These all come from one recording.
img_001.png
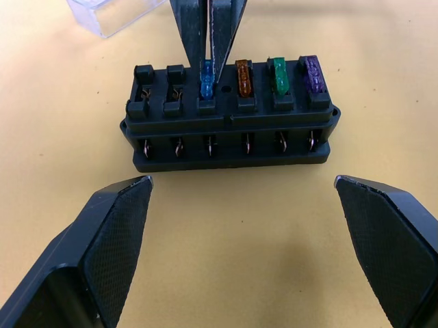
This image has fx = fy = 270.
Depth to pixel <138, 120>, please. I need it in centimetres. Looks like 12 cm.
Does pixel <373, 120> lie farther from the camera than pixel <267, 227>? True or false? True
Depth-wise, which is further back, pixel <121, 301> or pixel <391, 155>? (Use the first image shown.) Pixel <391, 155>, I'd say.
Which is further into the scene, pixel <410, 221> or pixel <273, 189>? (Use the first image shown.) That would be pixel <273, 189>.
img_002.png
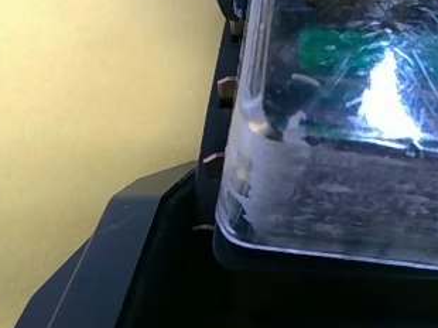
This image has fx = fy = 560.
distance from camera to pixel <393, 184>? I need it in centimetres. I'd estimate 6 cm.
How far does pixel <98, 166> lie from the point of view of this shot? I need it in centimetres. Somewhere near 11 cm.
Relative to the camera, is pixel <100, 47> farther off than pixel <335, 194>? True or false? True
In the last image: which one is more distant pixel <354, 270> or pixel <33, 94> Pixel <33, 94> is more distant.
